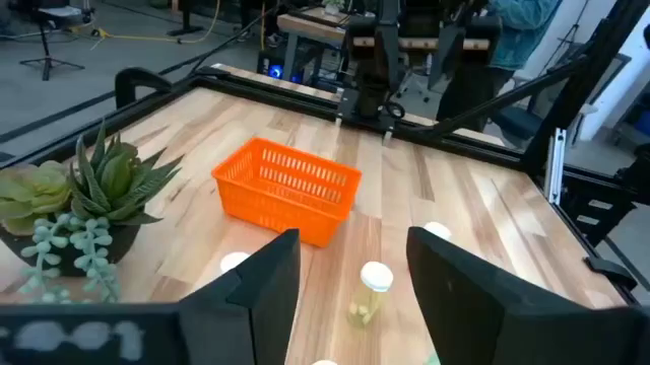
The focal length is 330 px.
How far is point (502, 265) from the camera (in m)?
0.417
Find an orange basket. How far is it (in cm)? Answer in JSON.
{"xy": [287, 189], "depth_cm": 44.6}
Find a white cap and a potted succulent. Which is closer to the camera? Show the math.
White cap: pixel (376, 272), depth ≈ 27.5 cm
Potted succulent: pixel (73, 216), depth ≈ 24.3 cm
Comparison: 24.3 < 27.5
Closer to the camera: potted succulent
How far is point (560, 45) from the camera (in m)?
3.109
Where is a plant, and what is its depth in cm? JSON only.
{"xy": [35, 188], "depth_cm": 24.2}
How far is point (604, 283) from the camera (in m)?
0.431
